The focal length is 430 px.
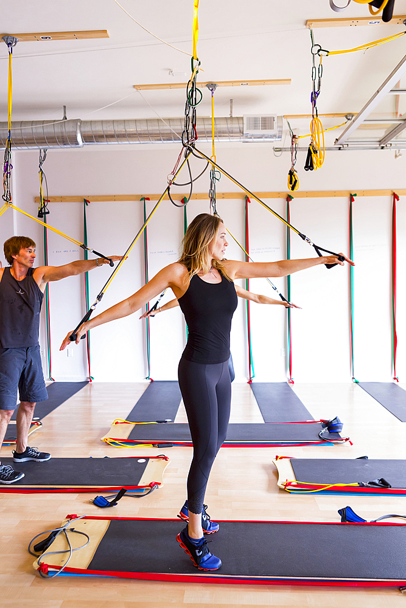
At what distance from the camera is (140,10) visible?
9.55ft

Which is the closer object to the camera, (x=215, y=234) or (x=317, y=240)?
(x=215, y=234)

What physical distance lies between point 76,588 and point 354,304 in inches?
196

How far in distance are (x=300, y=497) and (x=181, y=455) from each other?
1067 mm

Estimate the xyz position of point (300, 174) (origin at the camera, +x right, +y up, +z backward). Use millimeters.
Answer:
(1358, 1804, -5957)

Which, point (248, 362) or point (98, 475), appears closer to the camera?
point (98, 475)

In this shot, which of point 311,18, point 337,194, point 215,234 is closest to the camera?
point 215,234

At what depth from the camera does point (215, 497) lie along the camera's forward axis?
9.25 ft

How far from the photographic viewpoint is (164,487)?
2.97m

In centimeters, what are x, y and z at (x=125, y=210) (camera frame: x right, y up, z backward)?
(-111, 133, -607)

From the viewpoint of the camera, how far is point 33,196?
6.16 m

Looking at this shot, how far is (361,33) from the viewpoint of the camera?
3270 millimetres

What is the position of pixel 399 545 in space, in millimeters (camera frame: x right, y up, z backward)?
(1026, -1264, -2236)

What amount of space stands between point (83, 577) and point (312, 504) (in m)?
1.43

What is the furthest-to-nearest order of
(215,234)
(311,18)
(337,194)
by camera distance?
1. (337,194)
2. (311,18)
3. (215,234)

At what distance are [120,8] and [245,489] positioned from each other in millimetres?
3382

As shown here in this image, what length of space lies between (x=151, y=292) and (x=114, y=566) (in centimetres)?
137

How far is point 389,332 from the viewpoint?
5.96m

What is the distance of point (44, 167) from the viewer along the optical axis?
240 inches

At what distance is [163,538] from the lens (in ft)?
7.70

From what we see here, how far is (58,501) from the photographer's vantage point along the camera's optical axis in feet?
9.20

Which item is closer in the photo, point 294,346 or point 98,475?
point 98,475

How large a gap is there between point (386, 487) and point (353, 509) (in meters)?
0.35
